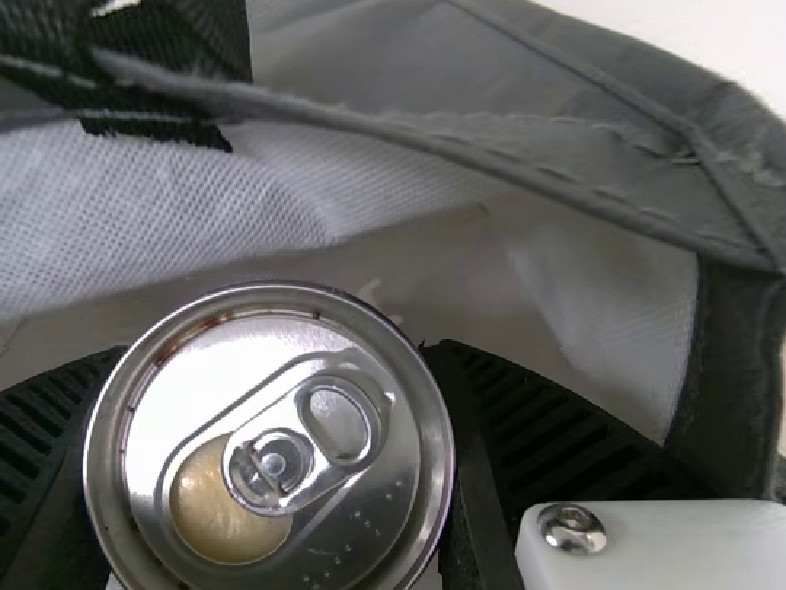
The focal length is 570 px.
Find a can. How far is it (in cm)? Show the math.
Location: (297, 557)
Opposite edges: (92, 515), (448, 420)
Size in pixels = √((448 - 92)² + (515 - 420)²) = 368 px
True size ≈ 5.3 cm
Distance = focal length × true size / size in pixels = 570 × 5.3 / 368 = 8.2 cm
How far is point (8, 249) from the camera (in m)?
0.108
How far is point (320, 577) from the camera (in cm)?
8.3
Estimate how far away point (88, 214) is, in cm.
10.8
